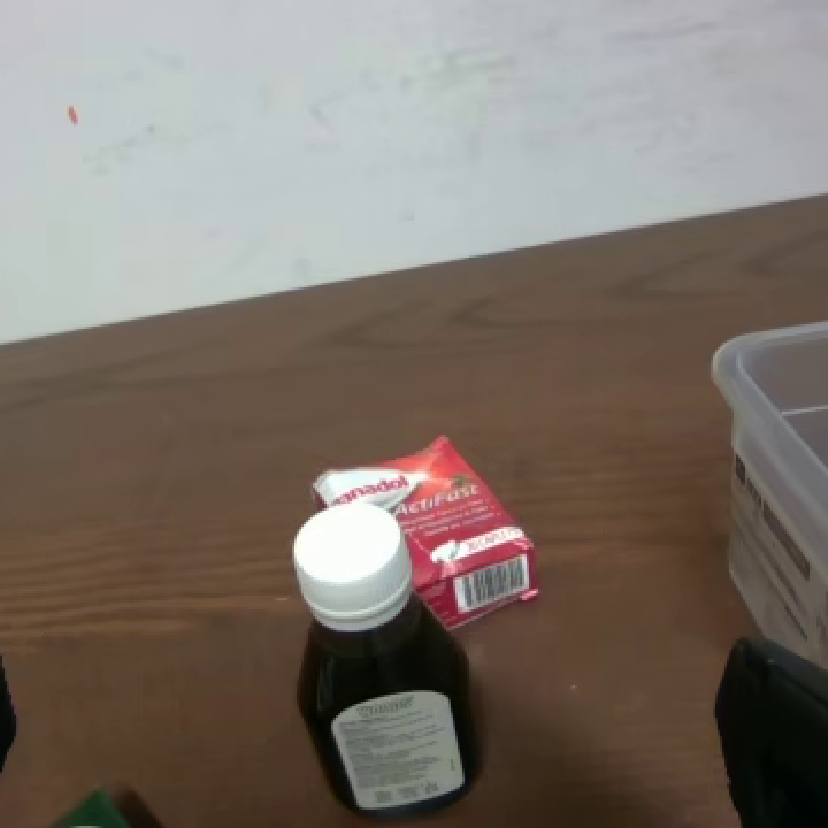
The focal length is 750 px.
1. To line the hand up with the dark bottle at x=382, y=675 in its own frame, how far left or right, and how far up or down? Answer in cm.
Go 1.1 centimeters right and 8.3 centimeters down.
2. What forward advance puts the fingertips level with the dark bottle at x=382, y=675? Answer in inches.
The dark bottle at x=382, y=675: 3.3 inches.
